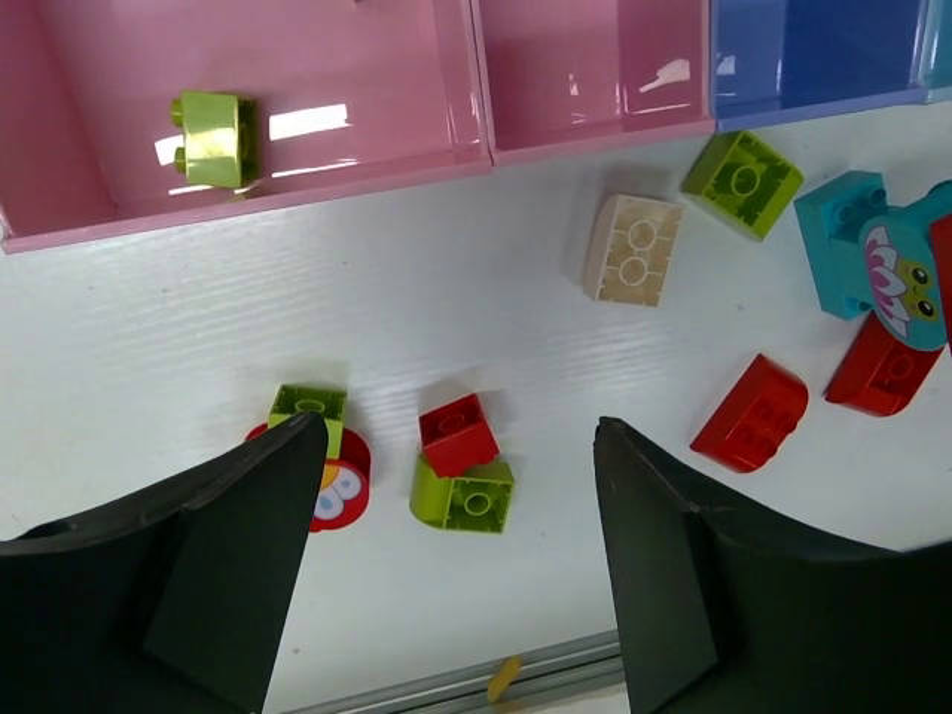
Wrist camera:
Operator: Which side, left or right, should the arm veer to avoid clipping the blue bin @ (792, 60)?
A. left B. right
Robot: A. left
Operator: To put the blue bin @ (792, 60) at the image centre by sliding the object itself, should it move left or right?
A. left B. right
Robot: A. left
